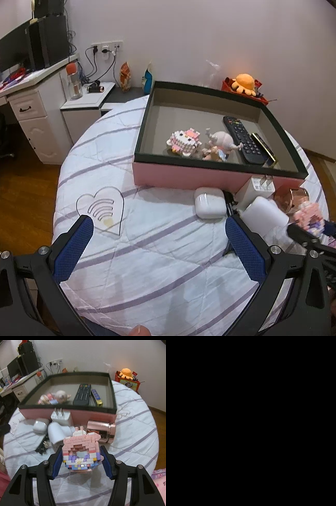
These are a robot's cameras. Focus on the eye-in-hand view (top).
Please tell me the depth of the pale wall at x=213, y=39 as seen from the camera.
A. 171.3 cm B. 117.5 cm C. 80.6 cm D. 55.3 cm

C.

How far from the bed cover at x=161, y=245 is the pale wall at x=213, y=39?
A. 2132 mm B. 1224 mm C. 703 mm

B.

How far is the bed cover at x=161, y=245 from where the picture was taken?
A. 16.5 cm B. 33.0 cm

A.

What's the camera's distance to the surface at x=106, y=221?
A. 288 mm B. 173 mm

B.

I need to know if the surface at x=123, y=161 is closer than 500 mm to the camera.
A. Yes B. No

A.

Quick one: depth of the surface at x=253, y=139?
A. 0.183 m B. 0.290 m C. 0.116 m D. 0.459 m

B.

